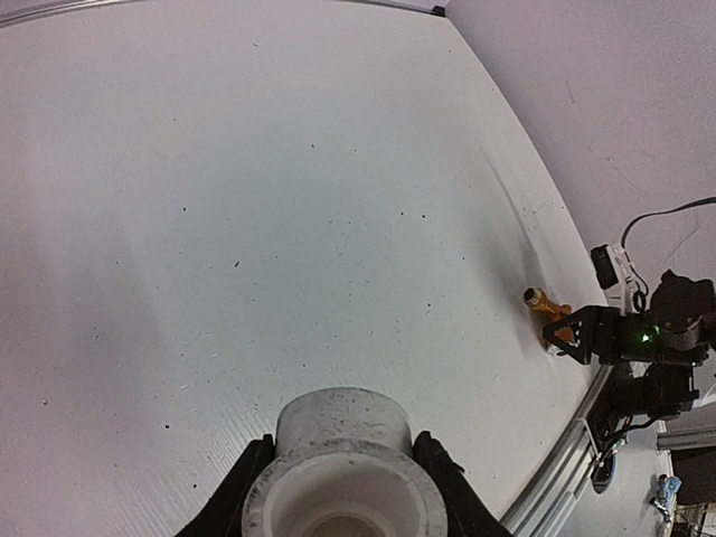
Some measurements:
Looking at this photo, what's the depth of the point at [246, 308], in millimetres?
286
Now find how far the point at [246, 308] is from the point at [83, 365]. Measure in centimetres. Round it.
13
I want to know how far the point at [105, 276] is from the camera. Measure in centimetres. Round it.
24
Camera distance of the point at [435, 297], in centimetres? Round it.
38
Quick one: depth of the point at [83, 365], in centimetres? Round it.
21
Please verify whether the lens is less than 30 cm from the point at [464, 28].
nope
